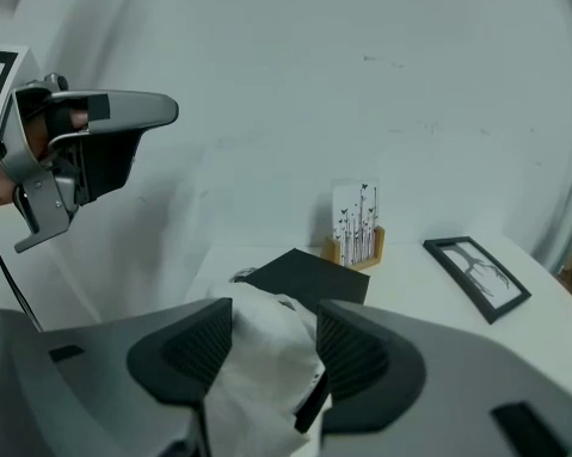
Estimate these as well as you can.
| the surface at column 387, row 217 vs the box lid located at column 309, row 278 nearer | the box lid located at column 309, row 278 |
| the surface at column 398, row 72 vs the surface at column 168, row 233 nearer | the surface at column 398, row 72 |
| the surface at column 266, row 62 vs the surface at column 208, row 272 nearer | the surface at column 266, row 62 |
